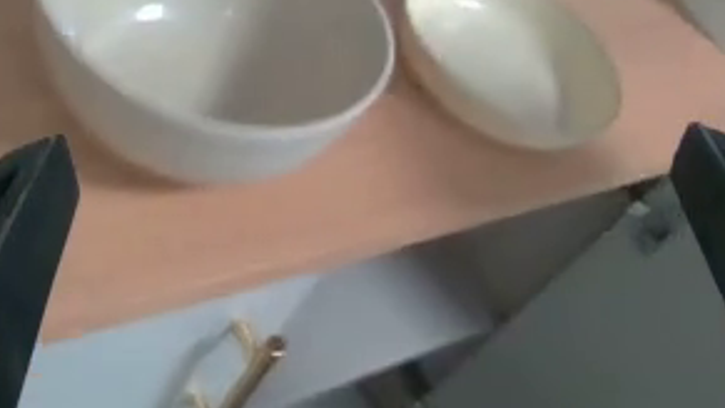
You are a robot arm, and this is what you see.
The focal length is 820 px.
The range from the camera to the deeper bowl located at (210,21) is 358 millimetres.
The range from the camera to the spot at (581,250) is 794 millimetres.
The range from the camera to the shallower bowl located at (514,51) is 473 millimetres.
